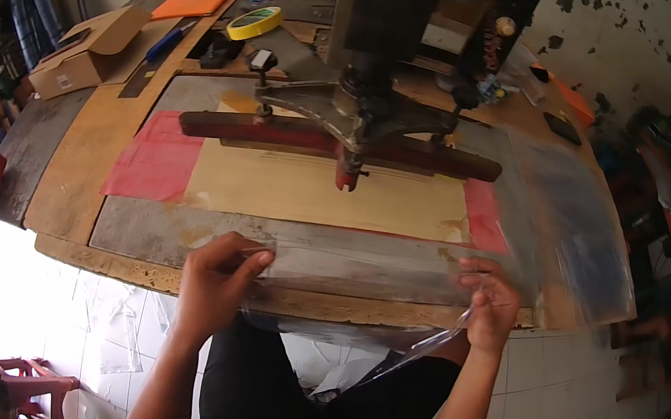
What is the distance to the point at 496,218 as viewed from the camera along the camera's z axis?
46.5 cm

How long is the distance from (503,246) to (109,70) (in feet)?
3.131

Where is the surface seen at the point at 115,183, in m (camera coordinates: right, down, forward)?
(-0.363, -0.048, 0.391)

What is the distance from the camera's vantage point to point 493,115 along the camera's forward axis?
2.028 ft

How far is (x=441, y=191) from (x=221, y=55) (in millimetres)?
524

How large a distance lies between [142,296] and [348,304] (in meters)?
1.154

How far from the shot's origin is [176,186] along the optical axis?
1.334 ft

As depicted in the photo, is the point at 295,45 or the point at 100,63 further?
the point at 100,63

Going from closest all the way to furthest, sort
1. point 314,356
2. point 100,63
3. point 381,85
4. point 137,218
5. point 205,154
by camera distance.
1. point 381,85
2. point 137,218
3. point 205,154
4. point 100,63
5. point 314,356

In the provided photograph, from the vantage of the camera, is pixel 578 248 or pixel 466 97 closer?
pixel 466 97

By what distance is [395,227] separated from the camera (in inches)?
16.95

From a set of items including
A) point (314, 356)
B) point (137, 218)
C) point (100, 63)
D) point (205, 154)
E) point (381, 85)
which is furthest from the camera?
point (314, 356)

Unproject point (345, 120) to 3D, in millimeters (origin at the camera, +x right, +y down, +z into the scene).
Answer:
(12, -101, 327)

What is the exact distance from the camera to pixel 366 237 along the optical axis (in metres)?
0.416

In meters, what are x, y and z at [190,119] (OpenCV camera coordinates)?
(-0.202, -0.129, 0.367)

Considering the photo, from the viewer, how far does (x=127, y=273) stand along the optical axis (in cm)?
33.2

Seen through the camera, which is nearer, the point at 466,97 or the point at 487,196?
the point at 466,97

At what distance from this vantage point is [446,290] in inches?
15.44

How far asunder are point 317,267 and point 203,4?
33.03 inches

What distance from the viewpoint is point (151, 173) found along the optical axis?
0.411 m

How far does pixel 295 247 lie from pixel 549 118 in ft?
2.704

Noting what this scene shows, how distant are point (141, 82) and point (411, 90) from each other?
0.600 meters

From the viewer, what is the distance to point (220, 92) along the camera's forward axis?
51.3cm
